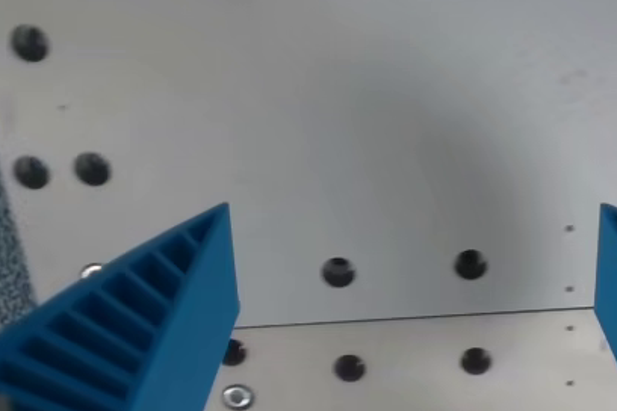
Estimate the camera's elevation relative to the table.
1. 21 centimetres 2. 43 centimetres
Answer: 2
